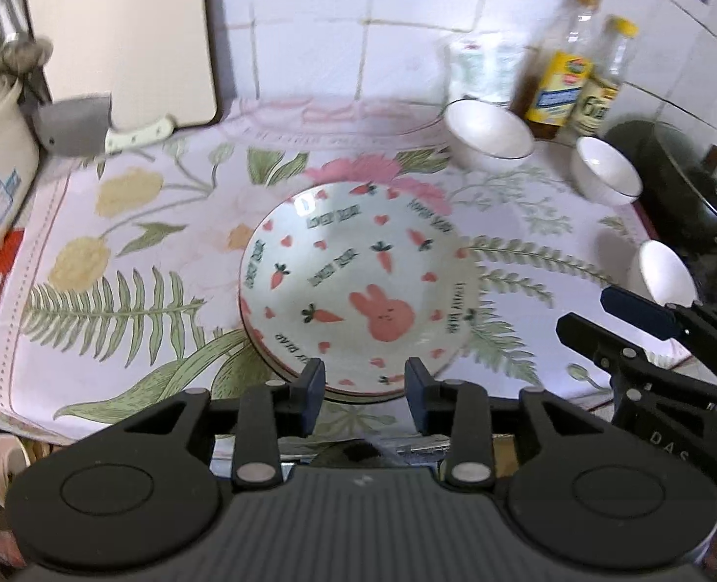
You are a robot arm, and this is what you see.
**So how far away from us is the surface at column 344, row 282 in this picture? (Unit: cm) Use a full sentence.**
The surface at column 344, row 282 sits 32.3 centimetres from the camera.

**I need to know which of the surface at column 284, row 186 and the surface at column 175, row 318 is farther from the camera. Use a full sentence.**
Of the surface at column 284, row 186 and the surface at column 175, row 318, the more distant from the viewpoint is the surface at column 284, row 186.

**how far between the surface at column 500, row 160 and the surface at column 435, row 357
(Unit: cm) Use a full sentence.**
From the surface at column 500, row 160 to the surface at column 435, row 357 it is 24.8 centimetres.

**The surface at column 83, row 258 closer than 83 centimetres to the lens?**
Yes

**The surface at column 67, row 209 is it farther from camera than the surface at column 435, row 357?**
Yes

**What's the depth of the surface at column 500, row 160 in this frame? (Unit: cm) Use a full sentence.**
From the viewpoint of this photo, the surface at column 500, row 160 is 38.1 centimetres away.

